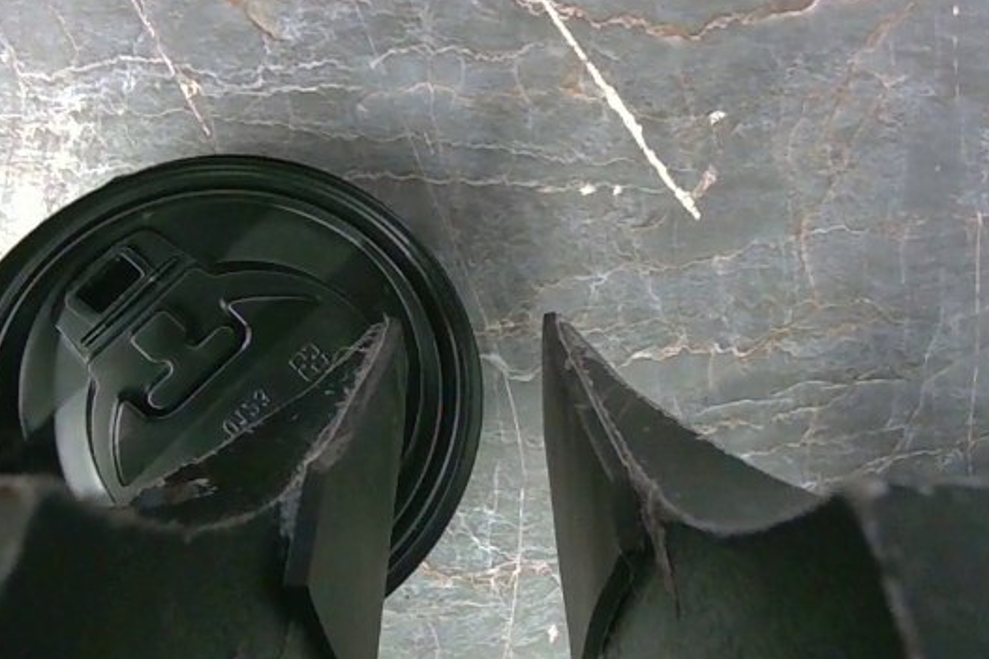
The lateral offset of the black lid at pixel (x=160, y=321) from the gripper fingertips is 57 millimetres to the left.
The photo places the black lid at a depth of 148 millimetres.
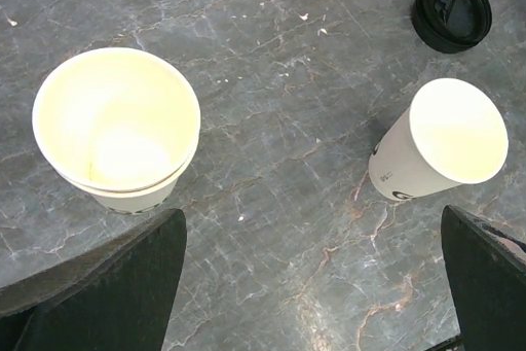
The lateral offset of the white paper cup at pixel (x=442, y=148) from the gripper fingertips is 100 millimetres to the right.
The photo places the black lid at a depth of 508 millimetres.
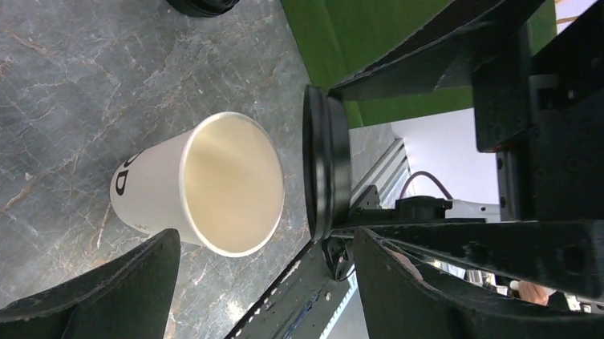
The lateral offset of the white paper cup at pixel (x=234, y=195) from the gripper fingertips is 23 millimetres to the left.
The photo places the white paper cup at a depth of 253 millimetres.
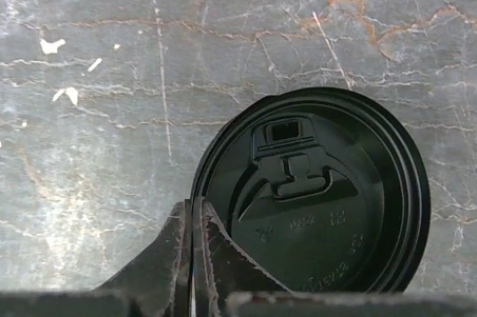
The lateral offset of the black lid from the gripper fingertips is 42 millimetres to the right.
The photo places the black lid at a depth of 164 millimetres.
